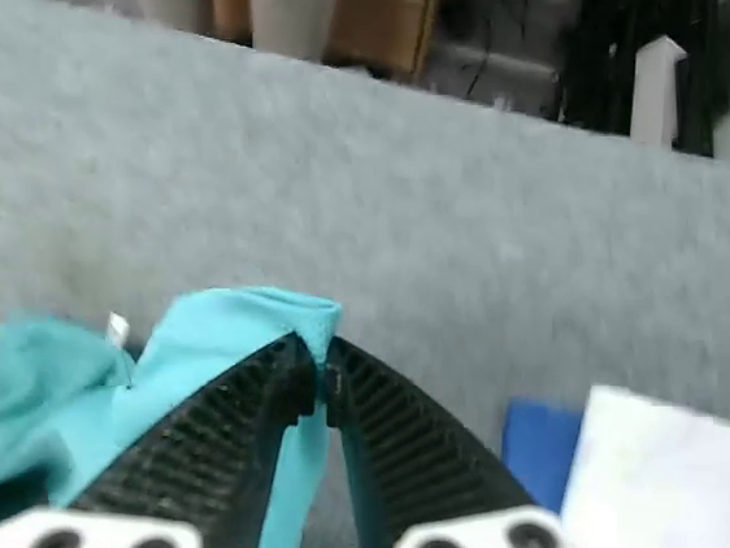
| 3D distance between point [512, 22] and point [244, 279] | 106.9 centimeters |
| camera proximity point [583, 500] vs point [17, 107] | point [583, 500] |
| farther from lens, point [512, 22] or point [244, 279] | point [512, 22] |
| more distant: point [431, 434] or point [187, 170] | point [187, 170] |
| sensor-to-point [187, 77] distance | 41.2 centimeters |
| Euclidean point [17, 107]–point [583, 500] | 43.2 centimeters |
